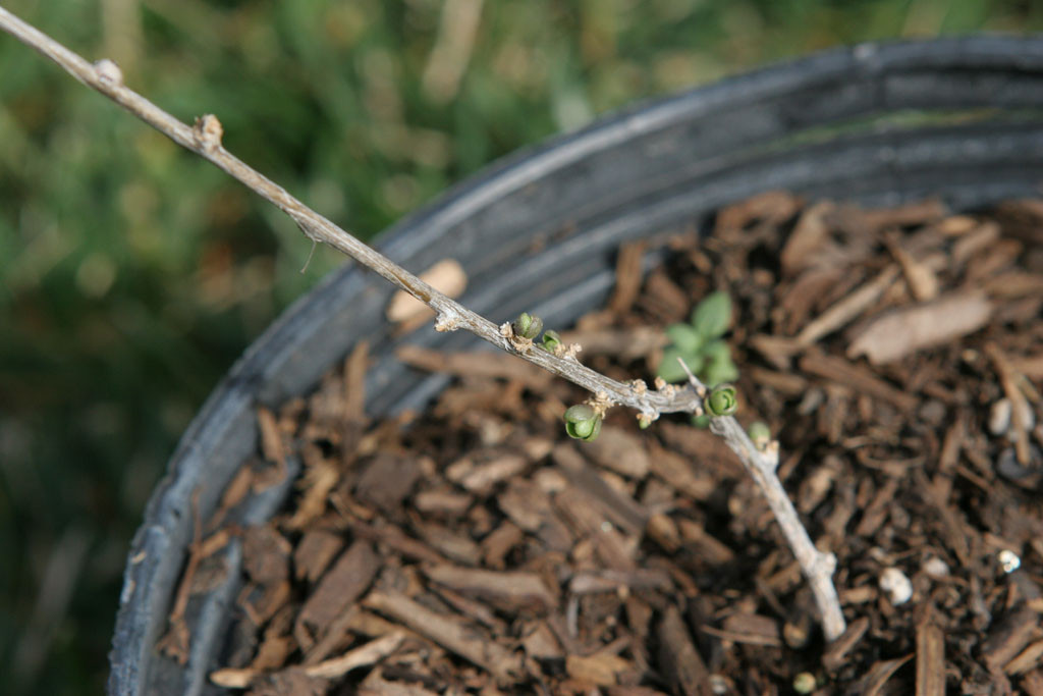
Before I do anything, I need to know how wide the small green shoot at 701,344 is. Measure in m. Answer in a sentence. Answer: The breadth of the small green shoot at 701,344 is about 0.013 meters.
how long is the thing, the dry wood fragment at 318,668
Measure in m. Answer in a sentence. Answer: The estimated length of the dry wood fragment at 318,668 is 0.030 meters.
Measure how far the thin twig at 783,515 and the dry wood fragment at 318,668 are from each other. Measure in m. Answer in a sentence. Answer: In the real scene, the thin twig at 783,515 and the dry wood fragment at 318,668 are separated by 0.077 meters, point to point.
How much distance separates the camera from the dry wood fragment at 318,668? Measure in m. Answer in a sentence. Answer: The dry wood fragment at 318,668 lies at roughly 0.226 meters from the camera.
